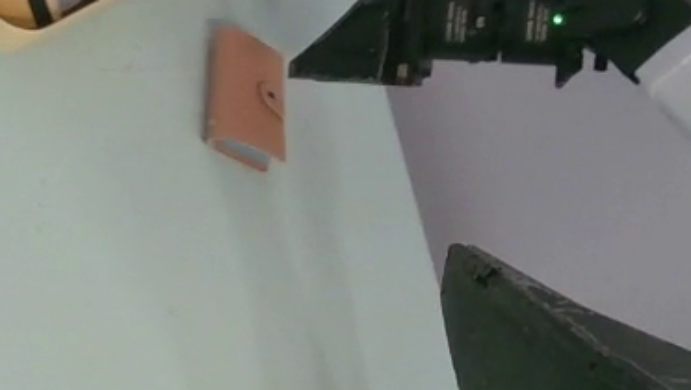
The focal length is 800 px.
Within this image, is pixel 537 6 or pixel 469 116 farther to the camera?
pixel 469 116

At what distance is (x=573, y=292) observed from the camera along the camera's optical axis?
870 millimetres

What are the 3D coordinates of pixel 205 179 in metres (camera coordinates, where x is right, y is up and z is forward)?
(-0.113, 0.013, 0.627)

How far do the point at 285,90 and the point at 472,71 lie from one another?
0.250 m

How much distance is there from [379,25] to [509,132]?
1.037 feet

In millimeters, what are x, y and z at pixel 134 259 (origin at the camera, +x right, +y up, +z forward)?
(-149, -45, 549)

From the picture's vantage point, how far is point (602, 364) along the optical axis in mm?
96

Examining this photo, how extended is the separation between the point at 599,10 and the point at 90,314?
0.393m

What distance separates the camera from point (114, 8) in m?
0.588

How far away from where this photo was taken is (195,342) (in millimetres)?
579

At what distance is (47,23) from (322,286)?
342 mm

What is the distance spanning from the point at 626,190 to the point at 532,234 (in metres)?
0.106

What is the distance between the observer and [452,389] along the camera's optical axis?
0.857 meters

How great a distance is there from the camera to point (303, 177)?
73.2 centimetres

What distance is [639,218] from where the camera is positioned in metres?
0.828

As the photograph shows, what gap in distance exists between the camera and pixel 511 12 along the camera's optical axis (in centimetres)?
60.6

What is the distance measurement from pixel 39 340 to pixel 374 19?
336 mm

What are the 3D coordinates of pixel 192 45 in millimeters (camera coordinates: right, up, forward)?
(-129, 125, 651)

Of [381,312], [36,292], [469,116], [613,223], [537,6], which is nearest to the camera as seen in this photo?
[36,292]

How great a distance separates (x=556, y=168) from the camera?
0.863 metres

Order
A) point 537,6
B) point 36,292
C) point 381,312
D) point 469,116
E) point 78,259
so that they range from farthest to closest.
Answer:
1. point 469,116
2. point 381,312
3. point 537,6
4. point 78,259
5. point 36,292

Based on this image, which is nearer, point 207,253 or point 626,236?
point 207,253

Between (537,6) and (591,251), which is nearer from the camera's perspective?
(537,6)
